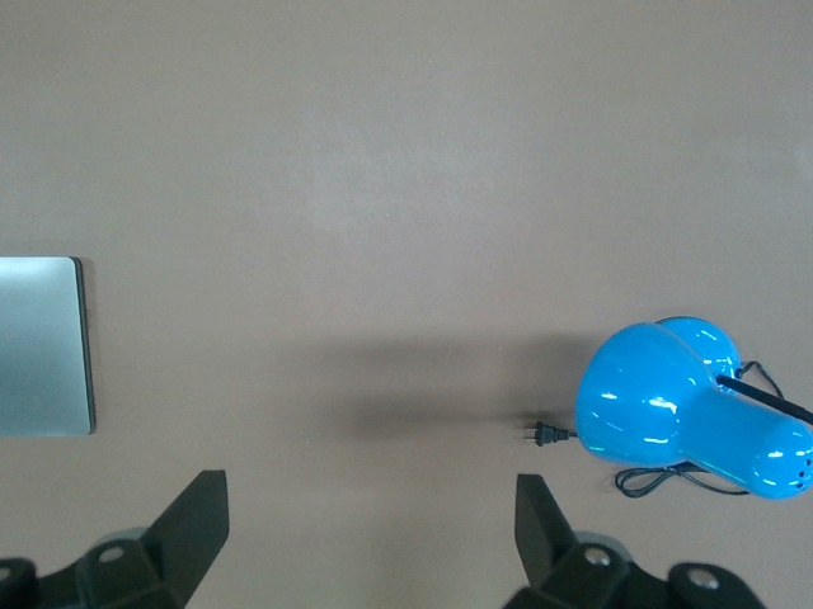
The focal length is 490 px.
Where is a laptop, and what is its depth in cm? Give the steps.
Position in the image: (46, 392)
Opposite edges: (47, 258), (47, 435)
Size in the image = 435 − 258 = 177 px
Real size ≈ 21.1 cm
Distance = focal length × real size ÷ size in the image = 490 × 21.1 ÷ 177 = 58.4 cm
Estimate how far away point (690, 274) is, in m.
0.57
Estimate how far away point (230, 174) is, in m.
0.55
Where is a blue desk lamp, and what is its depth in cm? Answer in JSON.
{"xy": [662, 402], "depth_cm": 34.5}
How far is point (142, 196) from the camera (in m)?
0.55
